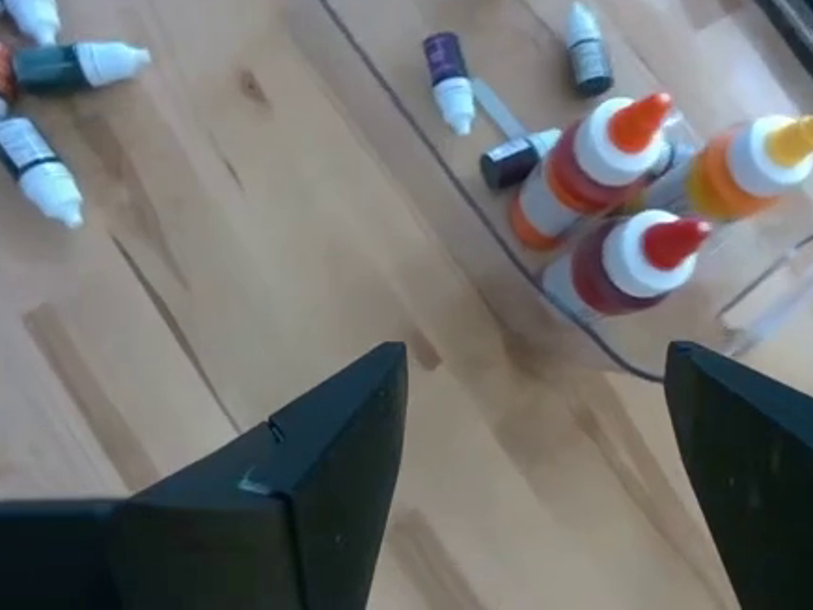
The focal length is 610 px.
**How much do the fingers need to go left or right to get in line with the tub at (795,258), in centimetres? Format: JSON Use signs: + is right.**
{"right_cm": 15.4}

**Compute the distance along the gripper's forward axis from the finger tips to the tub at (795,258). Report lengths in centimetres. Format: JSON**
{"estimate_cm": 21.7}

